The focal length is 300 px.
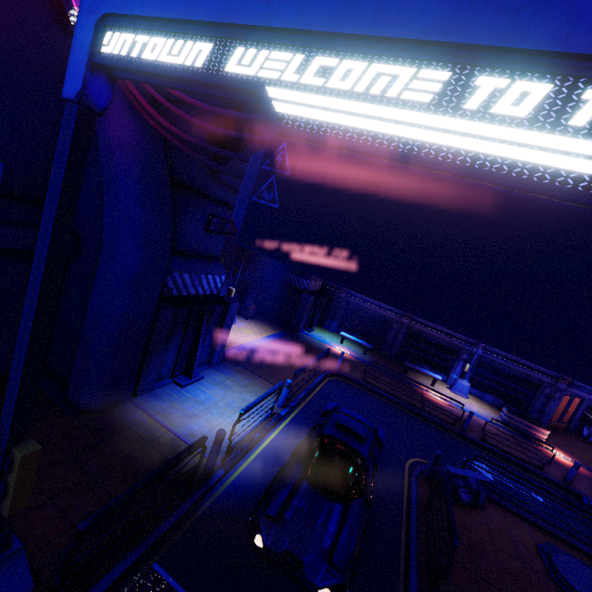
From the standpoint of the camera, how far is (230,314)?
455 inches

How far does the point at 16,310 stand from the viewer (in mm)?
7266

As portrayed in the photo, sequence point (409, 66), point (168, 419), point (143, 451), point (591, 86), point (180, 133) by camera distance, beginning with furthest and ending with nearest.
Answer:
point (168, 419) → point (143, 451) → point (180, 133) → point (409, 66) → point (591, 86)

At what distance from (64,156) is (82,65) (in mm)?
818

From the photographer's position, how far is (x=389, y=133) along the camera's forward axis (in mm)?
1740

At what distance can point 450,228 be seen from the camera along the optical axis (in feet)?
5.20

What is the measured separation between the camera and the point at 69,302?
7.89 m

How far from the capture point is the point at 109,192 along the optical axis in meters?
6.75

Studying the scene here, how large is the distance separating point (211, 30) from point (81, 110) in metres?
1.55

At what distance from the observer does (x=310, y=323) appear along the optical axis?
22125mm

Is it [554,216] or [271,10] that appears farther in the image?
[271,10]

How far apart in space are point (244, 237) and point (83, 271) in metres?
7.59

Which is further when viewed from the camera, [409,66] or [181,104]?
[181,104]

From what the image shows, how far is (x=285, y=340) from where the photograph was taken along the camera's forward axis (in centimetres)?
1805

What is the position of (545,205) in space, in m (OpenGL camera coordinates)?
(1.20, 0.44, -1.43)

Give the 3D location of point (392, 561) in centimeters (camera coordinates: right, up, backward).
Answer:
(220, -602, -672)

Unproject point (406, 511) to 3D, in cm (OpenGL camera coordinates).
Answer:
(310, -607, -831)

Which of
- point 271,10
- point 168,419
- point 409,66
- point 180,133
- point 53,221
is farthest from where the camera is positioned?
point 168,419

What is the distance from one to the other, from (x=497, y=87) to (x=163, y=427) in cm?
905

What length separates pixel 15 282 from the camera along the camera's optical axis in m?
7.03

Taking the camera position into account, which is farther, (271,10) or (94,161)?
(94,161)

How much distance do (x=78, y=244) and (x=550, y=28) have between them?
9.29 metres

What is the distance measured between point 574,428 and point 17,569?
96.8 feet
